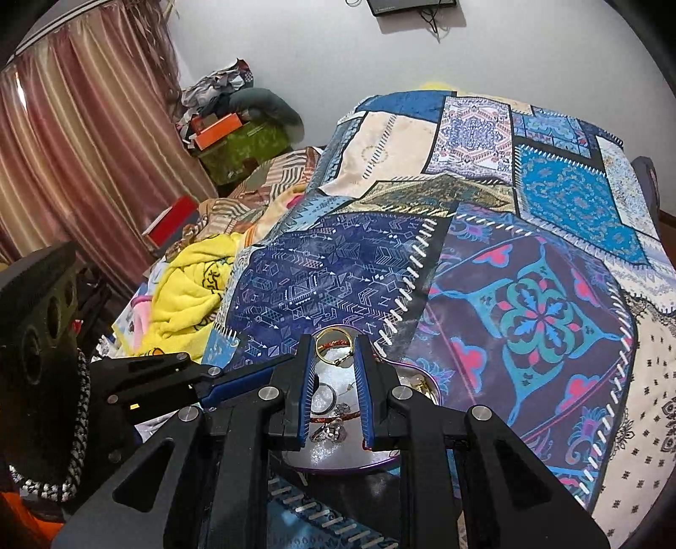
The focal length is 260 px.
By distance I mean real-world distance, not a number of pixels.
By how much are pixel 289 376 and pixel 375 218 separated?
0.667ft

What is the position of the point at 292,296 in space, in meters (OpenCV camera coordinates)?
(-0.035, 0.016, 0.239)

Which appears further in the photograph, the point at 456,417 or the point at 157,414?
the point at 157,414

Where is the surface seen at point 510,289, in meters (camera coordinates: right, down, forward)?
(0.134, 0.008, 0.161)

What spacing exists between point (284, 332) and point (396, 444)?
169 millimetres

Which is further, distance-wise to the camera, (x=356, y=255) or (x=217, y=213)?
(x=217, y=213)

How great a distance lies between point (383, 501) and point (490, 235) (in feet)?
0.727

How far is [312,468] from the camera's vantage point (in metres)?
0.120

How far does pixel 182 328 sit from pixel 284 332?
0.285m

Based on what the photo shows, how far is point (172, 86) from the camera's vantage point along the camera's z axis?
1313mm

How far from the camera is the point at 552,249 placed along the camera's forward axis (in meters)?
0.172

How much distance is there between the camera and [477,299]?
16.9 cm

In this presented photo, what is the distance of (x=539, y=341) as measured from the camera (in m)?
0.131

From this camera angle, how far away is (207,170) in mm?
1546

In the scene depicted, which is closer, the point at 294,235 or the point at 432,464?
the point at 432,464

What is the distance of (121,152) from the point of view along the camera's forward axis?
114.1 cm

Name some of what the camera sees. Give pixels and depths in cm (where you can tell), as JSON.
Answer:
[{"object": "silver ring", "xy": [323, 399]}, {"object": "yellow blanket", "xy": [190, 287], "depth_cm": 44.1}, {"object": "patchwork bedspread", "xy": [527, 295], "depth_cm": 15.3}, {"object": "gold ring", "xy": [333, 344]}]

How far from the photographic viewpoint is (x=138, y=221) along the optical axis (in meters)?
1.350
